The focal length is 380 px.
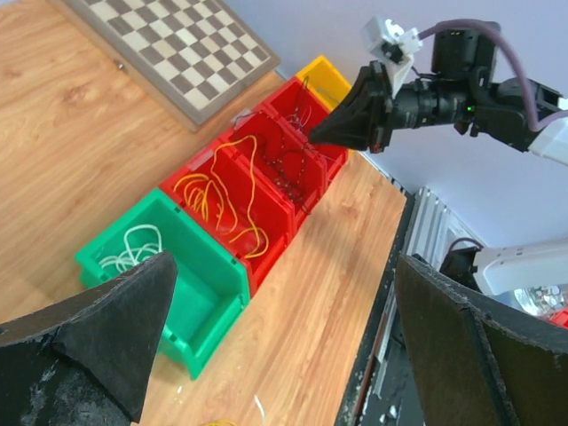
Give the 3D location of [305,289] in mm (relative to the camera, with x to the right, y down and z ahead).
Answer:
(34, 119, 593)

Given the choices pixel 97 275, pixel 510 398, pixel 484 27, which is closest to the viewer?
pixel 510 398

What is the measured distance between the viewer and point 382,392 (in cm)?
58.4

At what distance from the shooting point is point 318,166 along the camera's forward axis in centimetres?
61.4

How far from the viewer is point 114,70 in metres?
0.572

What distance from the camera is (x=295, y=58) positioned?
2.727ft

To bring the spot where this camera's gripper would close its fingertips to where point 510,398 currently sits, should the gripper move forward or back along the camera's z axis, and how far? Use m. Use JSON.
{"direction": "back", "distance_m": 0.076}

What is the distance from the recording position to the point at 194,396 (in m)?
0.441

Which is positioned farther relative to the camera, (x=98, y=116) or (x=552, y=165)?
(x=552, y=165)

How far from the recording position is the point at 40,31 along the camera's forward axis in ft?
1.744

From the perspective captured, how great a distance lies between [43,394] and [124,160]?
49.4 centimetres

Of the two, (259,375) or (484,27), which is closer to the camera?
(484,27)

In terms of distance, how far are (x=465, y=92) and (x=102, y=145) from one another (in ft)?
1.523

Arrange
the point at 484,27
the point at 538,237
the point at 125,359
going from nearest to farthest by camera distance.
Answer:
1. the point at 125,359
2. the point at 484,27
3. the point at 538,237

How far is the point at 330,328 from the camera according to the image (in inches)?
23.07

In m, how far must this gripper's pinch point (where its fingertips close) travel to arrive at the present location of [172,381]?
0.357

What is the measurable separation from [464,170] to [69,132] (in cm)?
76.2

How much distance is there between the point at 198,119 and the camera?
1.933ft

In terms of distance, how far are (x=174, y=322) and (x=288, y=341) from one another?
0.166 metres

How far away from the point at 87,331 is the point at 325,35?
2.619ft

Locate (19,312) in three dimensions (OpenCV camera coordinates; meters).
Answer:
(-0.267, 0.101, 0.385)

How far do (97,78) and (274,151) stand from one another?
282 mm

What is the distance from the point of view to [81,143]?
0.496 metres

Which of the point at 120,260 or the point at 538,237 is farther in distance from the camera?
the point at 538,237

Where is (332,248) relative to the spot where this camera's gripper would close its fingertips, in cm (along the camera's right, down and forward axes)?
(8.4, 4.2, 51.4)

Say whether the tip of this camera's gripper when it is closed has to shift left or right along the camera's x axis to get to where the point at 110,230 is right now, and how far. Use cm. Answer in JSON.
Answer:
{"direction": "left", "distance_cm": 17.6}

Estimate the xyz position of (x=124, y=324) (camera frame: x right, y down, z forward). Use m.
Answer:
(-0.043, 0.030, 0.103)
